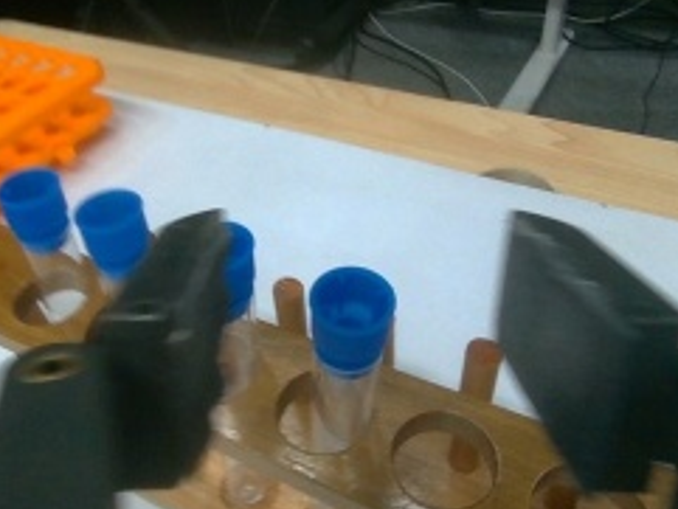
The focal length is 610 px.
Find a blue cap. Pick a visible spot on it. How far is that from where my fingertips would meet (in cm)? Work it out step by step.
Where the fingertips would meet: pixel (350, 273), depth ≈ 11.2 cm
Blue cap: pixel (350, 296), depth ≈ 11.9 cm
Ahead = object depth - fingertip depth = 11.9 - 11.2 = 0.7 cm
Right of the fingertips ≈ 0.0 cm
Down from the fingertips ≈ 0.5 cm
Distance = sqrt(ahead^2 + right^2 + down^2) = sqrt(0.7^2 + 0.0^2 + 0.5^2) = 0.9 cm
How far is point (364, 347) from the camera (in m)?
0.114
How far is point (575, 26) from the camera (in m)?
1.704
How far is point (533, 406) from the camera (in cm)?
8.9
